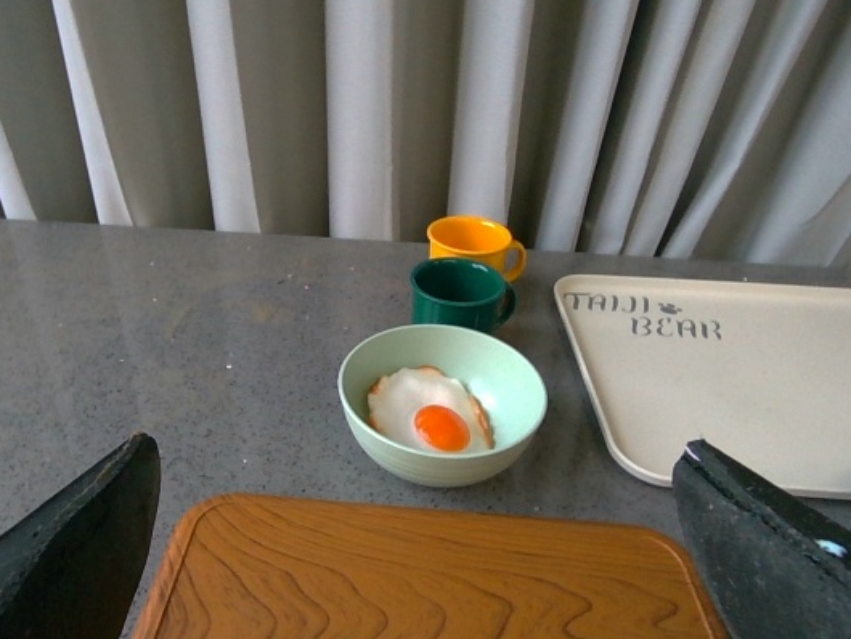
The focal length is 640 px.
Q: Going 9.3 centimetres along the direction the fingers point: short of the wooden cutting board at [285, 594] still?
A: yes
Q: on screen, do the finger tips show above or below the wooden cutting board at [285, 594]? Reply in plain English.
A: The finger tips appear above the wooden cutting board at [285, 594] in the image.
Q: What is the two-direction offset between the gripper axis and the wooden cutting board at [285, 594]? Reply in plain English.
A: Lining up the fingers on the wooden cutting board at [285, 594] means moving them 4 centimetres left and 22 centimetres down.
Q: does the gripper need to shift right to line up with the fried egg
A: yes
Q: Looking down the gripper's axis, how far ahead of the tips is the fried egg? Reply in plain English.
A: The forward offset of the fried egg from the gripper's fingertips along the approach axis is 27 centimetres.
